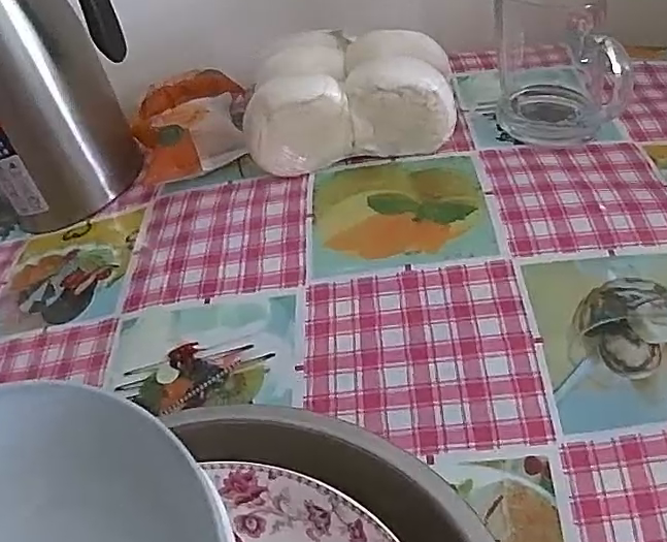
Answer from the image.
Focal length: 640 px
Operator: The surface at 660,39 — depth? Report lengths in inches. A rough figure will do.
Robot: 23 inches
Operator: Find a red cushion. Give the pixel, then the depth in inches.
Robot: I don't see any red cushion in this image.
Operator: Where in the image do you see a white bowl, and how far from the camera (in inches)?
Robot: 39,506, 6 inches
